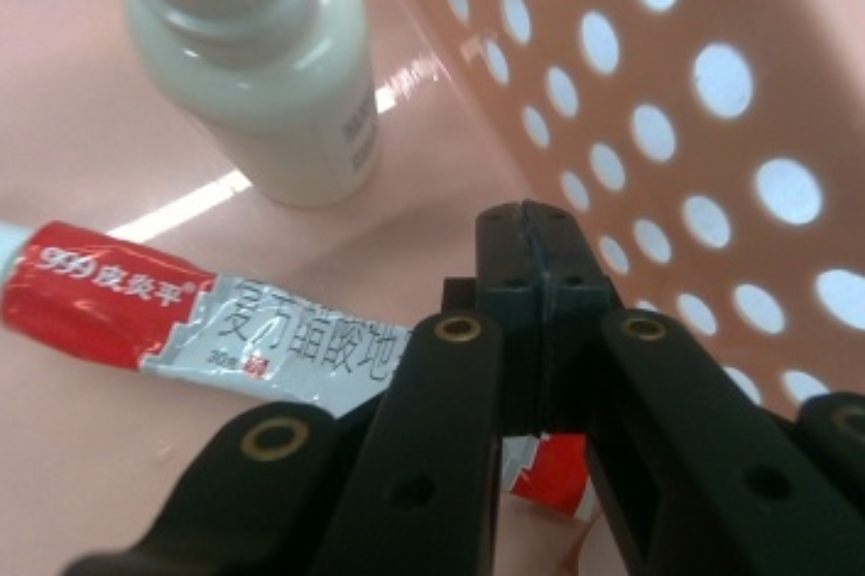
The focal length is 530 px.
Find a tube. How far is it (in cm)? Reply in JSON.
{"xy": [111, 300], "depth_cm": 9.4}
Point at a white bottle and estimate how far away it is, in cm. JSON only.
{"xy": [253, 52], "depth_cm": 6.3}
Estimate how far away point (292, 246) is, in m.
0.12
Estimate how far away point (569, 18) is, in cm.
8.0
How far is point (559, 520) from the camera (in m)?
0.12
